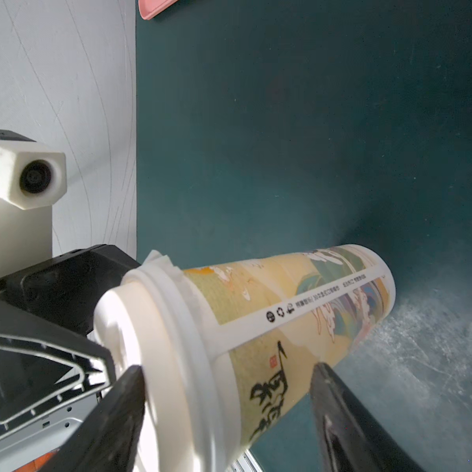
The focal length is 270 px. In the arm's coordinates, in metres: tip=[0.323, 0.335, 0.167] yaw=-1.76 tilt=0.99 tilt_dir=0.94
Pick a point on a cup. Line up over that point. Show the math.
Cup: at (227, 331)
Going straight down, the gripper lands at: (326, 333)
Offset right in the image ~ -0.003 m
Offset up in the image ~ 0.016 m
Image right, in the arm's axes = (cos(yaw), sin(yaw)) = (cos(-1.76), sin(-1.76)) = (-0.188, -0.982)
Image up, in the arm's axes = (-sin(yaw), cos(yaw)) = (0.982, -0.188)
Move = offset right * image right + offset up * image up = -0.003 * (-0.188, -0.982) + 0.016 * (0.982, -0.188) = (0.016, 0.000) m
New position = tip + move = (0.323, 0.335) + (0.016, 0.000) = (0.339, 0.335) m
Length of the move = sqrt(0.016**2 + 0.000**2) = 0.016 m
Lined up to begin with (within 0.02 m)? 0.016 < 0.02, so yes
